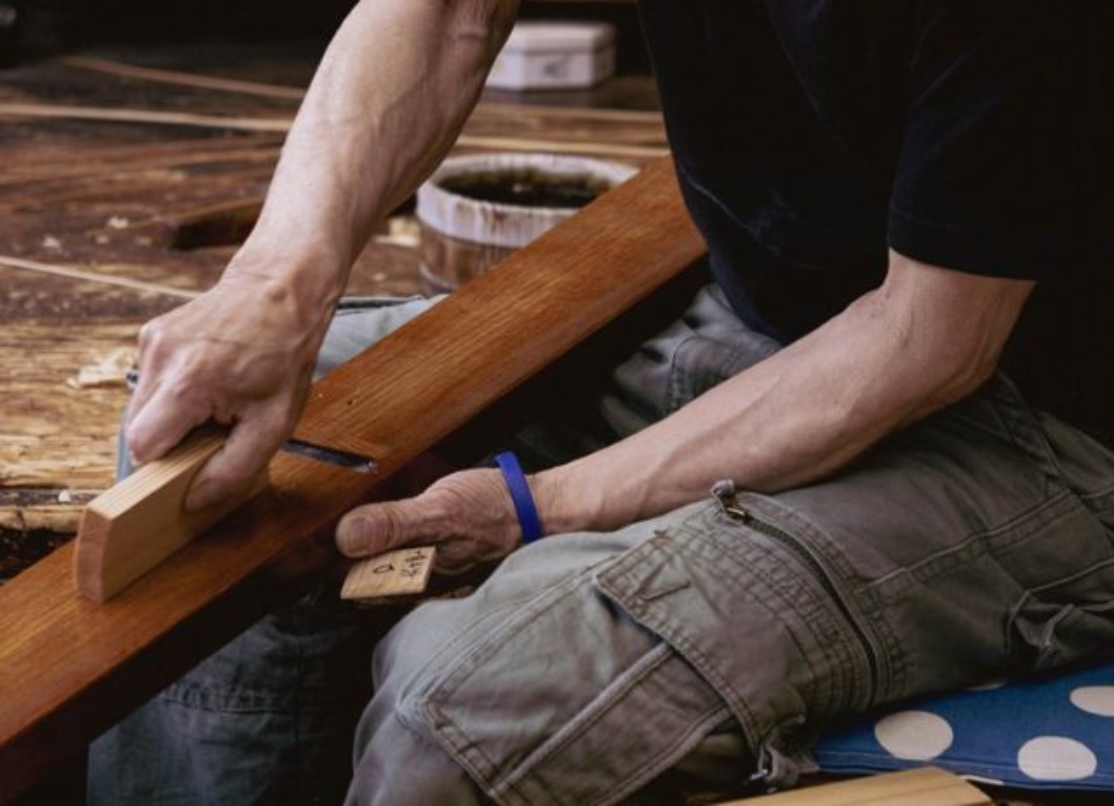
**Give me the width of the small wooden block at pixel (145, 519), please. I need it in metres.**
0.05

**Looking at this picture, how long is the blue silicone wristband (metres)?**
0.06

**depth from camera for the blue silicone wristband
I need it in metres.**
1.55

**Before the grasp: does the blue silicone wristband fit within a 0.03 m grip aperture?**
yes

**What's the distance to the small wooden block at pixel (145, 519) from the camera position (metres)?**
1.42

